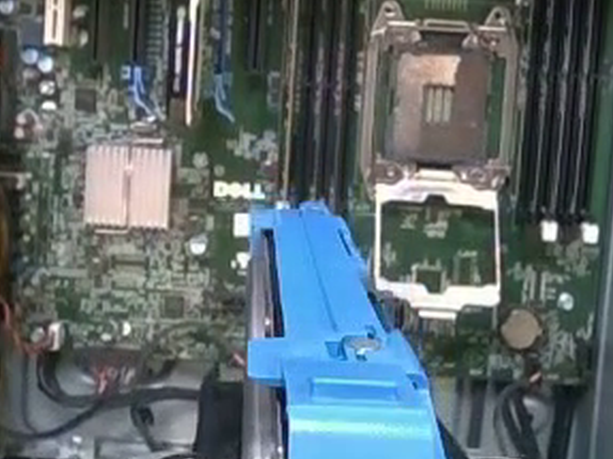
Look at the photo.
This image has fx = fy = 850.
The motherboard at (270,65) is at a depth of 43.4 centimeters.
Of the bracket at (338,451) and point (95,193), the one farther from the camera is point (95,193).
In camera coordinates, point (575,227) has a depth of 44.9 centimeters.
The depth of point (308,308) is 15.7 centimeters.
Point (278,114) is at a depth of 43.9 centimeters.
